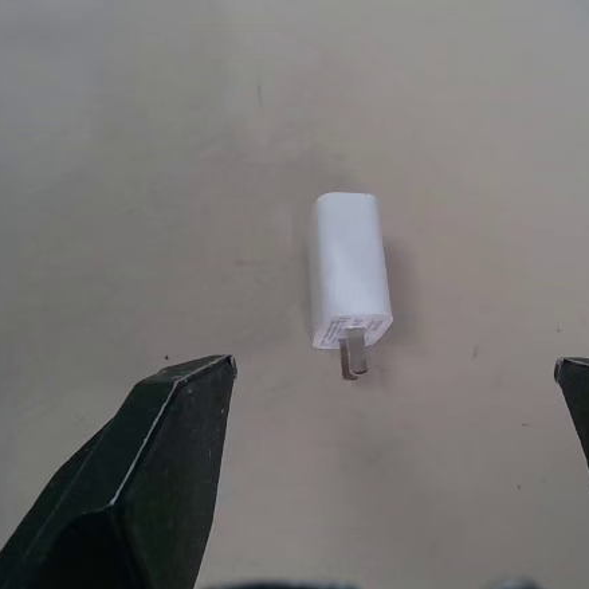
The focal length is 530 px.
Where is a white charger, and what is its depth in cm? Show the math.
Pixel: (350, 295)
Edge pixels: (347, 193), (354, 378)
Span in the image = √((354 - 347)² + (378 - 193)²) = 185 px
Real span ≈ 6.1 cm
Depth = focal length · real span / span in the image = 530 · 6.1 / 185 = 17.5 cm
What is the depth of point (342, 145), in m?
0.222
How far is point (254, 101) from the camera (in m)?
0.219
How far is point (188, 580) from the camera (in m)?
0.074
